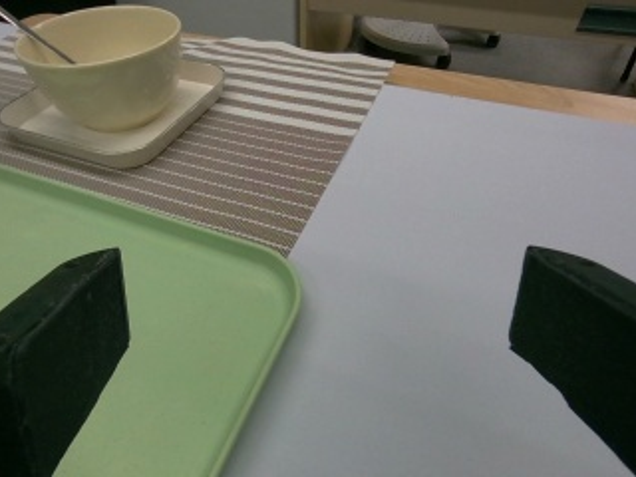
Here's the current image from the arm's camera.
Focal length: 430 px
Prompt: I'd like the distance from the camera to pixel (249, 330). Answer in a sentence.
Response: In camera coordinates, pixel (249, 330) has a depth of 21.0 cm.

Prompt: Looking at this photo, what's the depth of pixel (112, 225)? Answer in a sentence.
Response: Pixel (112, 225) has a depth from the camera of 25.7 cm.

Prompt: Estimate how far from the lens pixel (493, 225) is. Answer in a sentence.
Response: The z-distance from the camera to pixel (493, 225) is 27.3 cm.

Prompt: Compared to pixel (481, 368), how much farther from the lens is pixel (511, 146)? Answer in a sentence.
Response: The offset in depth of pixel (511, 146) relative to pixel (481, 368) is 12.7 cm.

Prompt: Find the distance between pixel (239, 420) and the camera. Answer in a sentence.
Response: The distance from the camera to pixel (239, 420) is 17.1 cm.

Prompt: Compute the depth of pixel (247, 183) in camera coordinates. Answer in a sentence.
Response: The z-distance from the camera to pixel (247, 183) is 29.3 cm.

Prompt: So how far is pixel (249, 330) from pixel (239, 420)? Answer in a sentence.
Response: Measured point to point, pixel (249, 330) and pixel (239, 420) are 4.8 cm apart.

